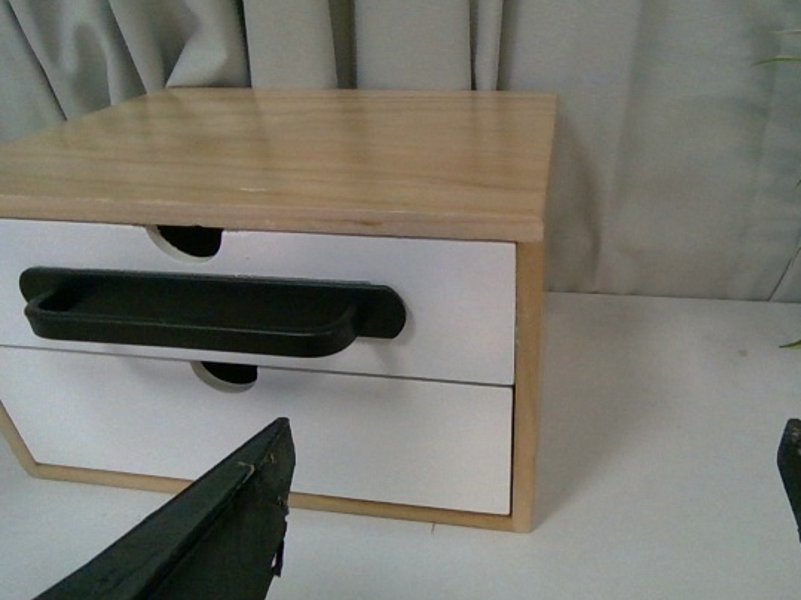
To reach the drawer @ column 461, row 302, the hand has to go left.
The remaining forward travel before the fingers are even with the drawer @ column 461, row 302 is 16.4 cm.
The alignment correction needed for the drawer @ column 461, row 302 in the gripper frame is 1.5 cm left and 7.0 cm down.
